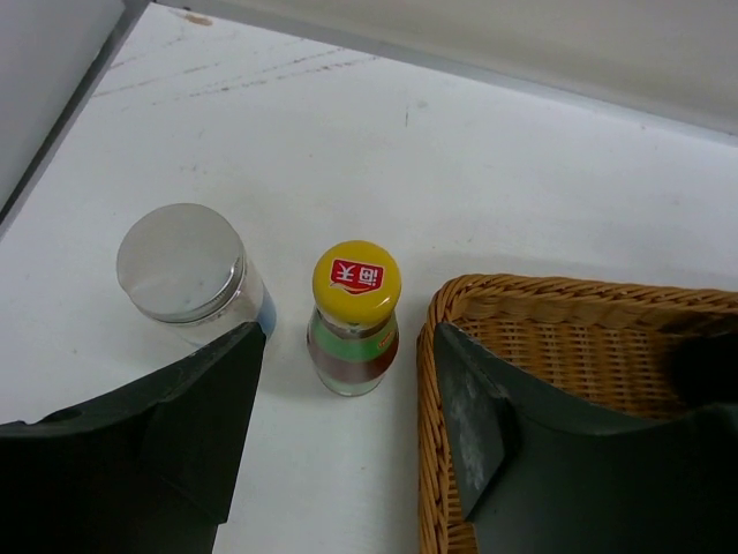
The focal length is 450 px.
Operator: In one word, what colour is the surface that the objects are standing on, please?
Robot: White
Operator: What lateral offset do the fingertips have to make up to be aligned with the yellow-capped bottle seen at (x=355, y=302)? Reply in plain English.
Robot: About 0.3 cm to the right, I think.
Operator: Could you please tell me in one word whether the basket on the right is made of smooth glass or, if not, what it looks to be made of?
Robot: Wicker
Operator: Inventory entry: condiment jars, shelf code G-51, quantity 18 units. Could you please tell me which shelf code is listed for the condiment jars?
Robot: Shelf code G-51
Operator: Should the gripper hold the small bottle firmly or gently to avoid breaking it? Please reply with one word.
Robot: Gently
